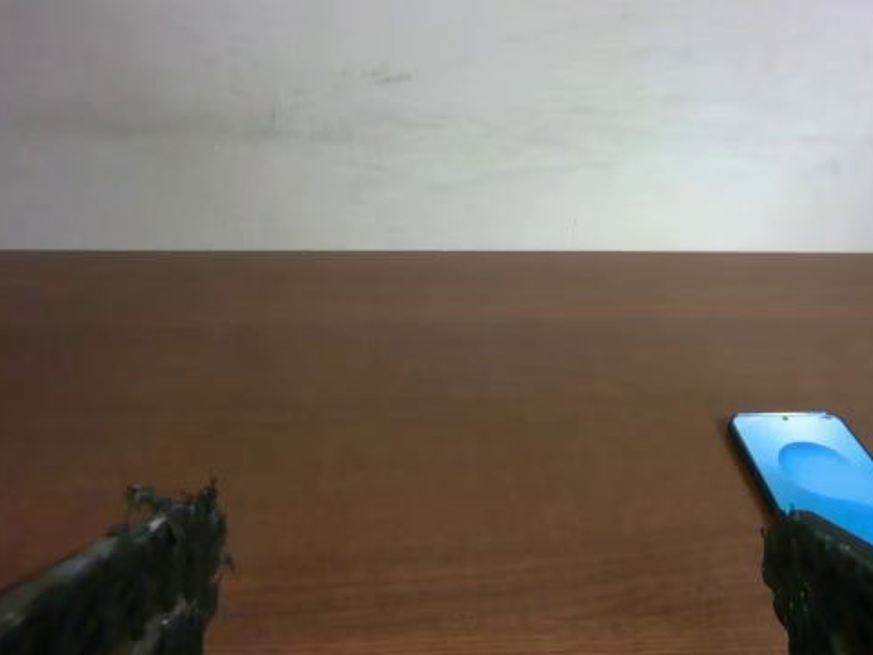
Camera view: the phone left or right of the gripper? Answer in a sentence.
With the gripper as reference, the phone sits to the right.
Forward gap along the tool axis between gripper tips and the phone? Answer in a sentence.
Counting only the direction the gripper points, the phone is ahead of the jaw tips by 20.2 centimetres.
